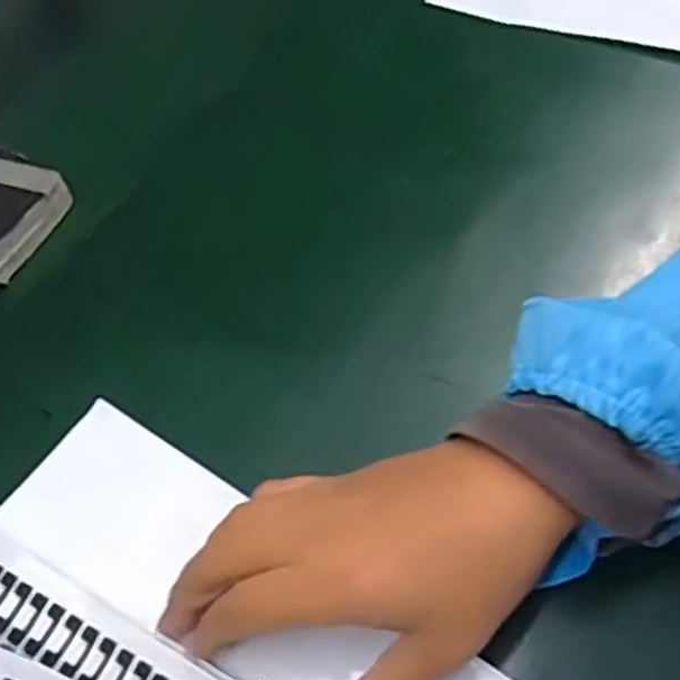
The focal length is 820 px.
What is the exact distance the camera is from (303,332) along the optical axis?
0.367 m

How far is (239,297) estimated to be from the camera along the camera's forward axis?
378mm

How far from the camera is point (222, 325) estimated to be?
0.370 m

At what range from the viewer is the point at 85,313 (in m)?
0.381

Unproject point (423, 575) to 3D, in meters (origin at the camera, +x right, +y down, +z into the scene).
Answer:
(0.025, 0.071, 0.249)

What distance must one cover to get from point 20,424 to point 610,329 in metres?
0.244

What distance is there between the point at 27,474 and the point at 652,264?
29.1cm

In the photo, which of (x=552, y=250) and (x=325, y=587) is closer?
(x=325, y=587)

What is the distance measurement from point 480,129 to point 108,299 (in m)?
0.205

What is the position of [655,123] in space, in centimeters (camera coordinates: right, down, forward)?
(15.6, -10.7, 42.3)

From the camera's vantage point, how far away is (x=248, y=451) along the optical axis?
333 mm

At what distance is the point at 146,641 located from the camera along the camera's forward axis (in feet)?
0.945

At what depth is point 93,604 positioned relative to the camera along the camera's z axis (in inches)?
11.64

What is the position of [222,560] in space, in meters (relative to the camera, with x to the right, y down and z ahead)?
(-0.040, 0.074, 0.272)

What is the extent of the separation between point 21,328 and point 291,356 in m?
0.131

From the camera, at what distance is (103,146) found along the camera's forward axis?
0.462m

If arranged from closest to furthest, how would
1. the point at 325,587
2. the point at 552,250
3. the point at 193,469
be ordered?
the point at 325,587, the point at 193,469, the point at 552,250

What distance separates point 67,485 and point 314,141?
0.678 ft

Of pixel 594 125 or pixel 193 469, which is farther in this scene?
pixel 594 125

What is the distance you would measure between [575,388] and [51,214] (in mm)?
275

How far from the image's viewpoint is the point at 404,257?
383 millimetres

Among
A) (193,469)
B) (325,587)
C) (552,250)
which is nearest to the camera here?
(325,587)
